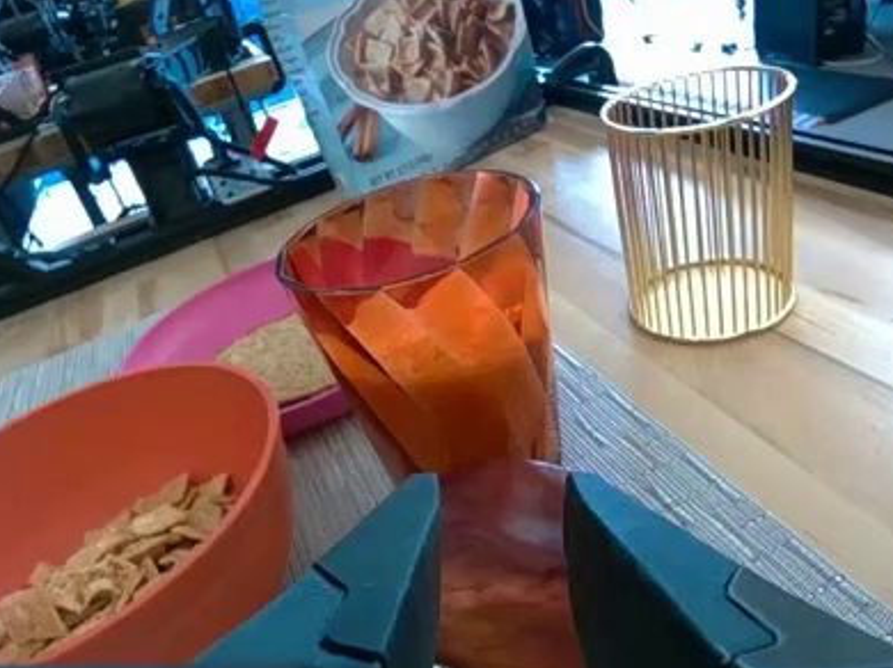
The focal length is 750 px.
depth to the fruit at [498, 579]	7.7 inches
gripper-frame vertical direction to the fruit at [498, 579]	down
